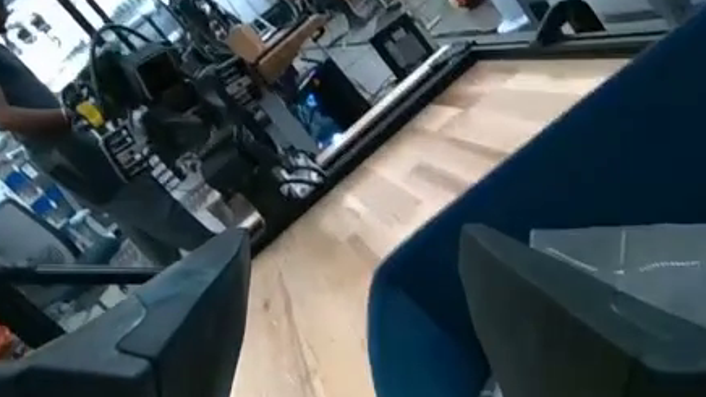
Prompt: What distance is the surface at x=2, y=303 from the camera at?
Response: approx. 68.1 centimetres

Prompt: What distance is the surface at x=237, y=392 from the camera at?
Response: approx. 46.6 centimetres

Prompt: What distance is the surface at x=687, y=72 from the camera at?
Response: approx. 23.9 centimetres

Prompt: What distance is the surface at x=598, y=331 from the camera at?
Response: approx. 6.8 centimetres

Prompt: What distance is the surface at x=138, y=159 from the camera at?
Response: approx. 55.0 centimetres

Prompt: What distance is the surface at x=412, y=188 from the camera at?
Response: approx. 59.4 centimetres

Prompt: Determine whether the surface at x=690, y=148 is located at a distance greater than 20 centimetres from the camera.
Response: yes

Prompt: I need the actual distance from the surface at x=138, y=159 to the surface at x=237, y=392, not the on-screen one.
Response: approx. 26.5 centimetres

